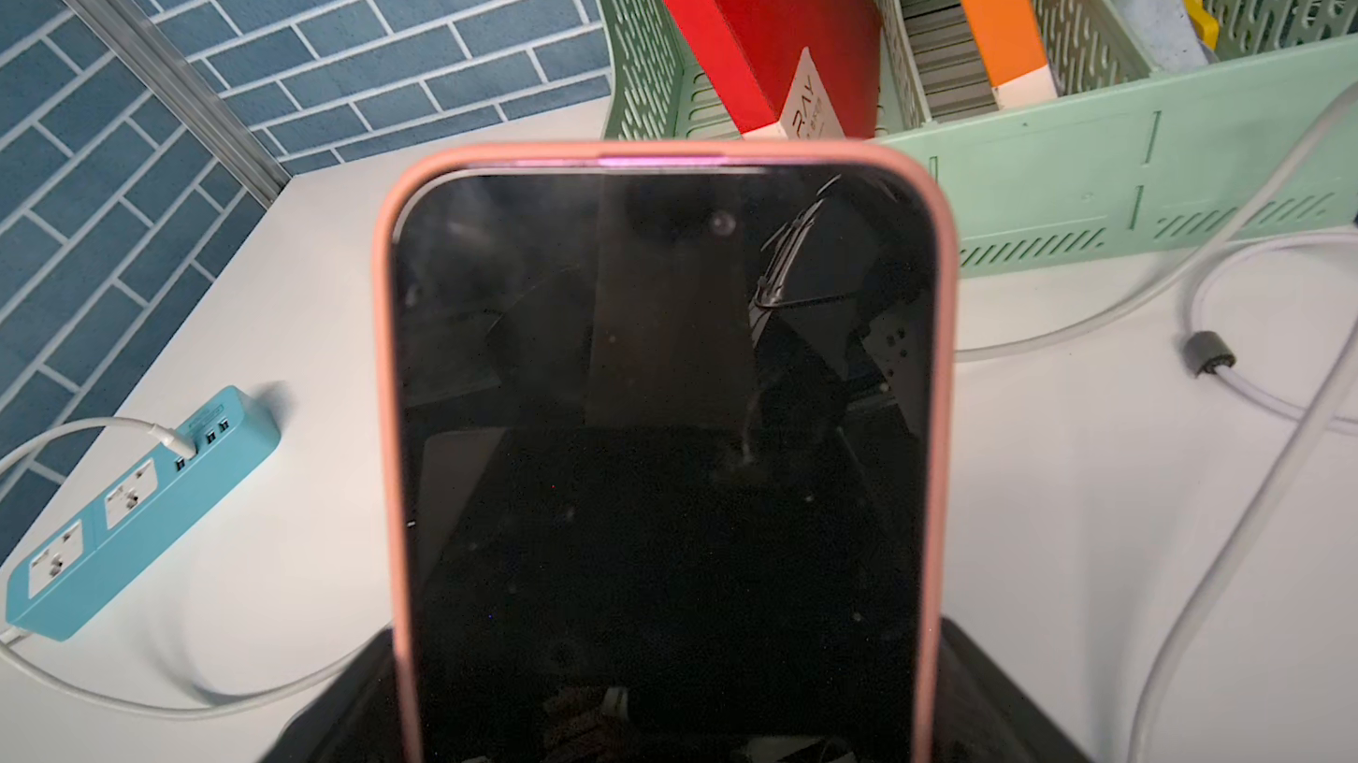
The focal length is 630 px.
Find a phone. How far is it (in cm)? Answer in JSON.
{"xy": [668, 320], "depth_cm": 7.5}
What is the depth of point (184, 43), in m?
0.629
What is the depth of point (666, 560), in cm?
7.8
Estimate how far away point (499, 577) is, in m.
0.078
